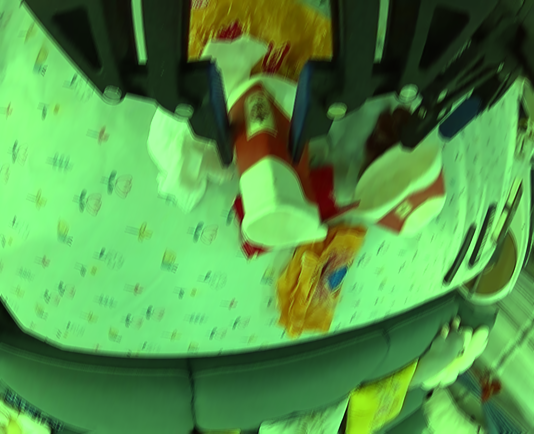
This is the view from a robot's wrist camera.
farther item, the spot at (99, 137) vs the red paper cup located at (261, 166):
the spot at (99, 137)
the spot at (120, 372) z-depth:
0.42 m
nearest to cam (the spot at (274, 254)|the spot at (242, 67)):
the spot at (242, 67)
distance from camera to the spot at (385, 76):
0.06 m
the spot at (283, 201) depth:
0.09 m
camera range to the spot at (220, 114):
0.08 m
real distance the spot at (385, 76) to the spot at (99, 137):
0.17 m
